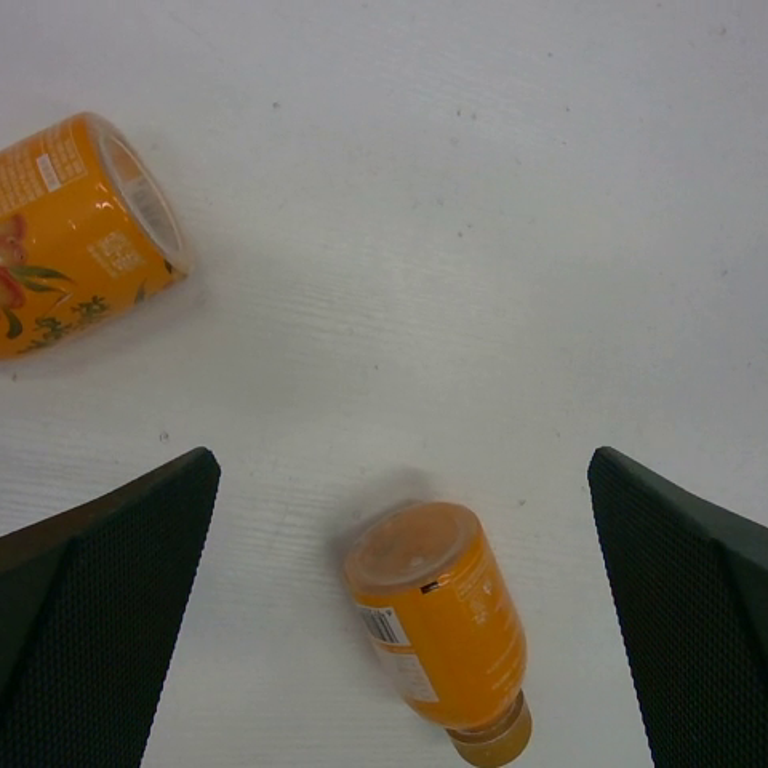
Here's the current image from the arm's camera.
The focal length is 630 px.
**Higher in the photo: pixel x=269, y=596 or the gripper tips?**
The gripper tips are higher in the photo.

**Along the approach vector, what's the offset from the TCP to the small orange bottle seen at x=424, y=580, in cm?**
The small orange bottle seen at x=424, y=580 lies ahead of the gripper tips, along the gripper axis, by 2.3cm.

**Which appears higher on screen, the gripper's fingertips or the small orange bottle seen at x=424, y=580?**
In the photo, the gripper's fingertips appear higher than the small orange bottle seen at x=424, y=580.

